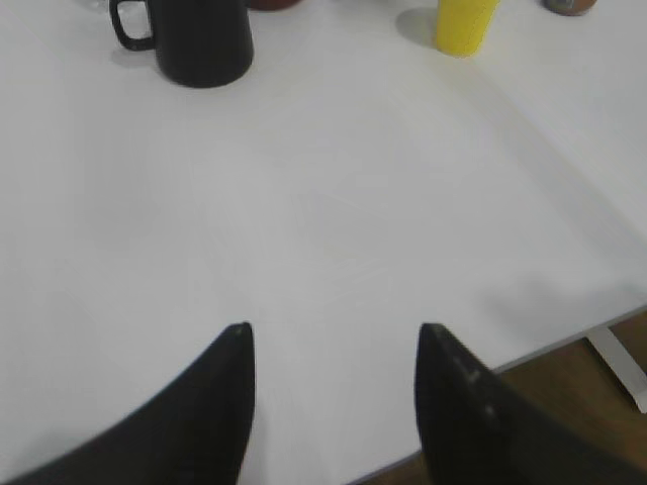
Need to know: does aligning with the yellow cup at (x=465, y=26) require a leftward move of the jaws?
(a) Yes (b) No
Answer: (b)
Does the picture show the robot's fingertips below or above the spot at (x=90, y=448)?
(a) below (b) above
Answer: (b)
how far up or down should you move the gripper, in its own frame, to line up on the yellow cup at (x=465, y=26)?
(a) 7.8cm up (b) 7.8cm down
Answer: (a)
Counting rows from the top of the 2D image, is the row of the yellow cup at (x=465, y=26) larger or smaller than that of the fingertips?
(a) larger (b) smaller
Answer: (b)
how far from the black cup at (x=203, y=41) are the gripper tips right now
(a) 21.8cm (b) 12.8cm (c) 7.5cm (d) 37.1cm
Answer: (d)
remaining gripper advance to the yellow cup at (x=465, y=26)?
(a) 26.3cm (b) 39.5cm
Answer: (b)
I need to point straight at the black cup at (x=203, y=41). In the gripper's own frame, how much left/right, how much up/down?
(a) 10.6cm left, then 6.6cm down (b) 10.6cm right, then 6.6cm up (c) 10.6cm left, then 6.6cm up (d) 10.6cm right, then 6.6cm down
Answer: (c)
